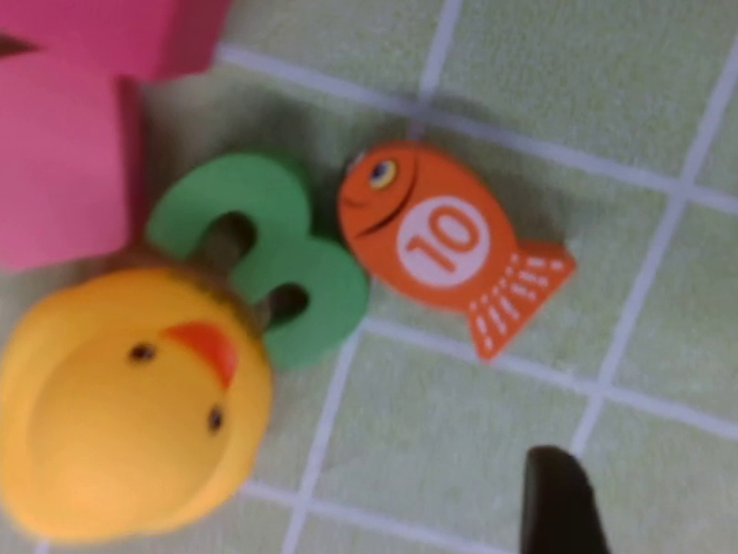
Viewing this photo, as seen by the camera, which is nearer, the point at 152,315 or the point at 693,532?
the point at 152,315

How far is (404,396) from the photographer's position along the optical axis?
16.7 centimetres

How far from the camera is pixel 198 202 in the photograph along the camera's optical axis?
0.141 metres

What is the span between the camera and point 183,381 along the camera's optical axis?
13.5 centimetres

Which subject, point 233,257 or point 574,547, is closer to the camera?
point 574,547

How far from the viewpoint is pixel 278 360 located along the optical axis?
0.153m

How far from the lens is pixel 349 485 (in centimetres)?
17.4

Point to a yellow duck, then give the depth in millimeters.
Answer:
[122, 407], 131 millimeters

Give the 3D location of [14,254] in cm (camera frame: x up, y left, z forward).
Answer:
(0.4, 6.1, 14.4)

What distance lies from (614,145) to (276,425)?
0.086 m

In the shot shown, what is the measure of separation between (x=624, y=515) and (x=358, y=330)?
2.79 inches

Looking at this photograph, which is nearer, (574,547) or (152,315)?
(574,547)

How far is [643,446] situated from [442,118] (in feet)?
0.263

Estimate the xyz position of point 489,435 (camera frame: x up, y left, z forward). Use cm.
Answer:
(-3.3, -2.5, 16.9)

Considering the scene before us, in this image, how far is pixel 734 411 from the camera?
0.545 ft

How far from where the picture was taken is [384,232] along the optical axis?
0.458 ft

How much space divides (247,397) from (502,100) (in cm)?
6.9

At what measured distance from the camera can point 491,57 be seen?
0.473 feet
